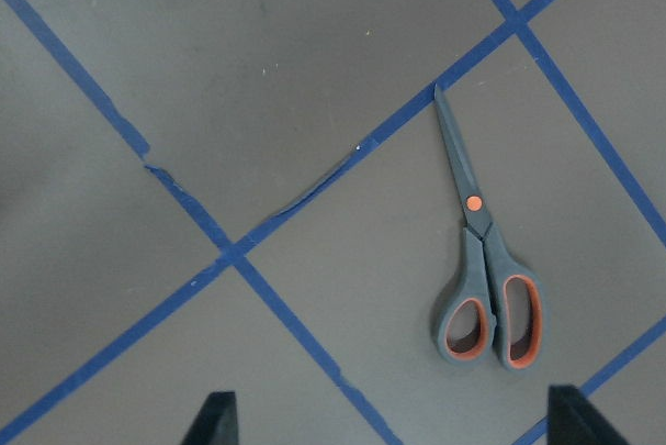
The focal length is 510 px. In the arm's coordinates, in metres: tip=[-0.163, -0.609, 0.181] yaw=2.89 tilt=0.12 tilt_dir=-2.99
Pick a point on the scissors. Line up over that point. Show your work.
Scissors: pixel (486, 295)
Where the gripper would land: (340, 286)
Gap right in the picture ≈ 0.096 m
Gap up in the picture ≈ -0.007 m
Picture right, in the arm's axes = (cos(yaw), sin(yaw)) = (cos(2.89), sin(2.89)) = (-0.969, 0.249)
Picture up, in the arm's axes = (-sin(yaw), cos(yaw)) = (-0.249, -0.969)
Move = gap right × picture right + gap up × picture up = 0.096 × (-0.969, 0.249) + (-0.007) × (-0.249, -0.969) = (-0.091, 0.031) m
Goal = tip + move = (-0.163, -0.609) + (-0.091, 0.031) = (-0.254, -0.578) m
Distance to move = √((-0.091)² + 0.031²) = 0.096 m
Lined up before moving (within 0.02 m)? 0.096 ≥ 0.02, so no
